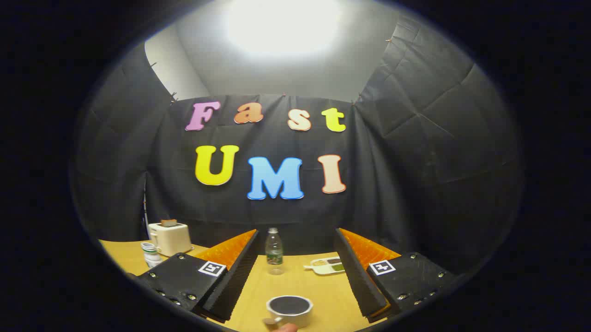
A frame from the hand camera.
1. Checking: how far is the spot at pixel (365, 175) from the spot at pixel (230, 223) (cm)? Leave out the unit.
87.6
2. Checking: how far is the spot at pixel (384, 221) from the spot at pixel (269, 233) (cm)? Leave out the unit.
63.4
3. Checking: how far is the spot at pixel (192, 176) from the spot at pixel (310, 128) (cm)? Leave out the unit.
88.9
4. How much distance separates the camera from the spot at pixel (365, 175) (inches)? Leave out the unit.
34.9
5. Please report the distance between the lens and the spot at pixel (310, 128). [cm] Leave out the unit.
104.0
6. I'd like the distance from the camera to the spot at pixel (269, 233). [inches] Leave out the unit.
18.2
